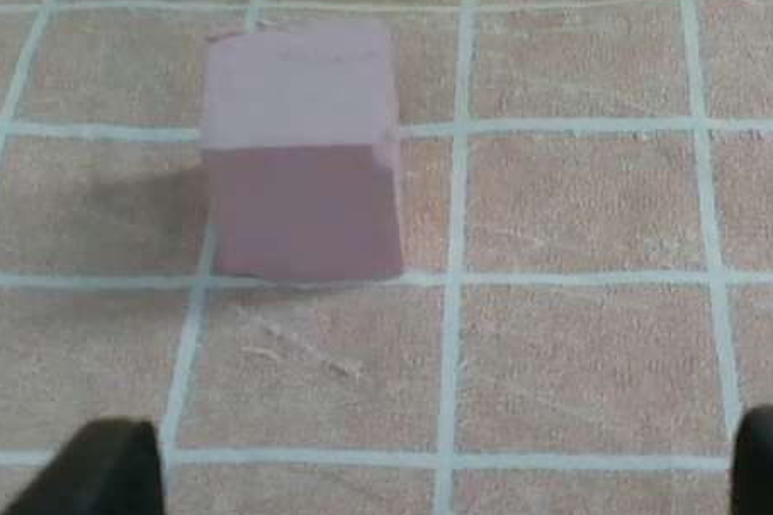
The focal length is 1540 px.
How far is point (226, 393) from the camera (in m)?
0.273
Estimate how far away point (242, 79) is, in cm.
28.2
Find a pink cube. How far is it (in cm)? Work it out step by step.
Pixel: (303, 82)
Edges: (295, 27), (305, 282)
Size in pixels = sqrt((305 - 295)^2 + (282 - 27)^2) = 255 px
True size ≈ 4.8 cm
Distance from the camera = focal length * true size / size in pixels = 1540 * 4.8 / 255 = 29.0 cm
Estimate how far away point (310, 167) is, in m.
0.270
